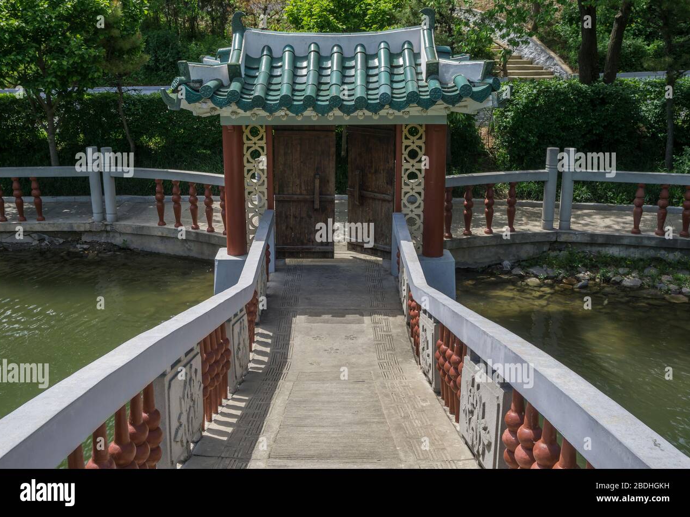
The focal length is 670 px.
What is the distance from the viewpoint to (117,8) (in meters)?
14.1

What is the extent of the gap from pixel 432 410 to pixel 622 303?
626 cm

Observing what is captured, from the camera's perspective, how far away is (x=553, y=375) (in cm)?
310

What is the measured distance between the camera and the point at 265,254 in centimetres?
873

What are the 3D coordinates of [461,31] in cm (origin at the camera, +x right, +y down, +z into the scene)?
(280, -545, 1620)

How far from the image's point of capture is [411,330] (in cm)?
705

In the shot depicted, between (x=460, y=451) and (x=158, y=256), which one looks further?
(x=158, y=256)

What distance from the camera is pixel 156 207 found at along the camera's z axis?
13811 millimetres

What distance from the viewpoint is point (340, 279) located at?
30.3 feet

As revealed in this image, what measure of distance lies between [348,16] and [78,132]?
23.2 ft

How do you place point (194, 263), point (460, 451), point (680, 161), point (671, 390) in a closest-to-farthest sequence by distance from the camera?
point (460, 451)
point (671, 390)
point (194, 263)
point (680, 161)

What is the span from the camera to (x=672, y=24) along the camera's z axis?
14675mm

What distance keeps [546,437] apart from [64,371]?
6.23 metres

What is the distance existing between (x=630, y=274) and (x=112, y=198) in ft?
30.3

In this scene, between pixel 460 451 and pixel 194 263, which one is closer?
pixel 460 451

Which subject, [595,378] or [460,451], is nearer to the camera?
[460,451]

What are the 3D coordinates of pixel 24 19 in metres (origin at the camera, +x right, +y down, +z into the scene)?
(-6.11, -4.57, 12.86)

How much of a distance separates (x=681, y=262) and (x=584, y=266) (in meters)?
1.53

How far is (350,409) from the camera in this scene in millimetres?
5285

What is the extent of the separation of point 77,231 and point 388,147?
670 centimetres

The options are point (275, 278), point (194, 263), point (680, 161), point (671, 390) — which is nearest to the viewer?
point (671, 390)

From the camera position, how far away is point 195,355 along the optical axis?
14.1 feet

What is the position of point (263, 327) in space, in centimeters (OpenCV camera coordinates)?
(-92, 78, 760)
